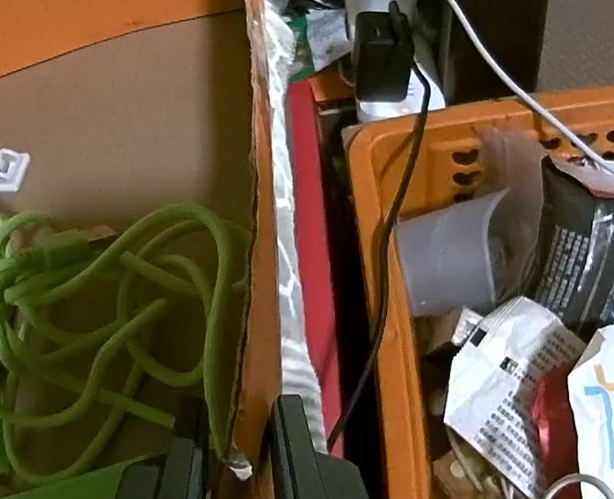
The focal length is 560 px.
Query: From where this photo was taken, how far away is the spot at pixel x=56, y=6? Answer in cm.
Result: I'd say 28.2 centimetres.
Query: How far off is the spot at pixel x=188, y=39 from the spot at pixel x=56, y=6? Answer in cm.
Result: Just about 8.0 centimetres.
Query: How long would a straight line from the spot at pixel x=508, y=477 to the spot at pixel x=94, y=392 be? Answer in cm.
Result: 18.1 centimetres
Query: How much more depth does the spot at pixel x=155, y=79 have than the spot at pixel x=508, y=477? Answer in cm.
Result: Around 6.5 centimetres, I think.
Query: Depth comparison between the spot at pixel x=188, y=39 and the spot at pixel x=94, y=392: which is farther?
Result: The spot at pixel x=188, y=39.
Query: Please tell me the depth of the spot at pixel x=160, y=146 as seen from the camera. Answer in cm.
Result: That's 27.4 centimetres.
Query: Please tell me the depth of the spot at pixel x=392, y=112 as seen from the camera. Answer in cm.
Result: 42.0 centimetres from the camera.
